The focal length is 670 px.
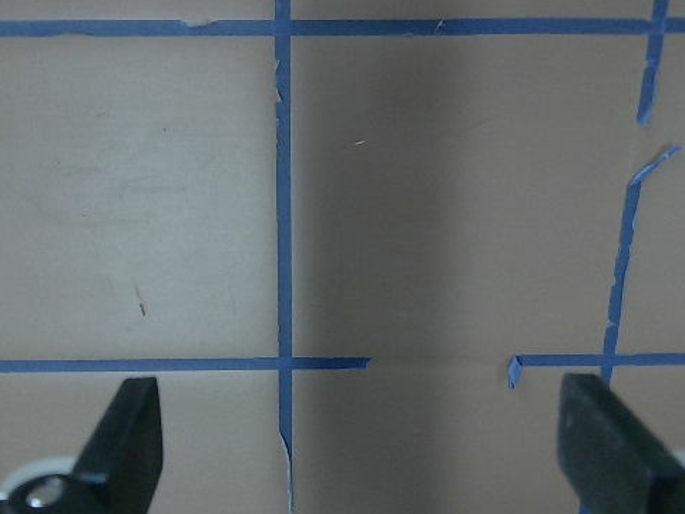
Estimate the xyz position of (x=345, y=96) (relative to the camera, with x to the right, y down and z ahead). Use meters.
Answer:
(0.002, -0.104, 0.429)

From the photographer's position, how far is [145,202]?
17.49 inches

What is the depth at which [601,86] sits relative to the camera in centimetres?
43.7

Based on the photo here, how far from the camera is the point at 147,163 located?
0.43 metres

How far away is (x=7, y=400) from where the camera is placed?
0.49 metres

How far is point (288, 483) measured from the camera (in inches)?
20.77

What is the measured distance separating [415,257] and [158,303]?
0.18m

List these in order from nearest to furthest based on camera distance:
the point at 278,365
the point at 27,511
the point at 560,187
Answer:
1. the point at 27,511
2. the point at 560,187
3. the point at 278,365

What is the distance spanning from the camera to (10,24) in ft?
1.31

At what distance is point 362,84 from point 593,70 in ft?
0.49

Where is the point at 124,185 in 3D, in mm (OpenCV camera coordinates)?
(-146, -48, 439)

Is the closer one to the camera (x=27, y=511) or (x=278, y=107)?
(x=27, y=511)

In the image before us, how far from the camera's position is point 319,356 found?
1.612ft

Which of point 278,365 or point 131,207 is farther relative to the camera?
point 278,365

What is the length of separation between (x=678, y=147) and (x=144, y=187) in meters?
0.36

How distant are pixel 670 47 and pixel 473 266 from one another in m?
0.19

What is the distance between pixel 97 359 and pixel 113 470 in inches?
15.68

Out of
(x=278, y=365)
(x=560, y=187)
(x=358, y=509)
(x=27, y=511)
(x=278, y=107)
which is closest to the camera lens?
(x=27, y=511)

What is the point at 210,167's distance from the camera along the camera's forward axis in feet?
1.44

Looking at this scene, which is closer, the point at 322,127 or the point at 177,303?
the point at 322,127

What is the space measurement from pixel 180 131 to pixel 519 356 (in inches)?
11.46

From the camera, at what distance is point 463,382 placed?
505 mm

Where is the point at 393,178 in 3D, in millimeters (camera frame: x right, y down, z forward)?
(34, -53, 449)
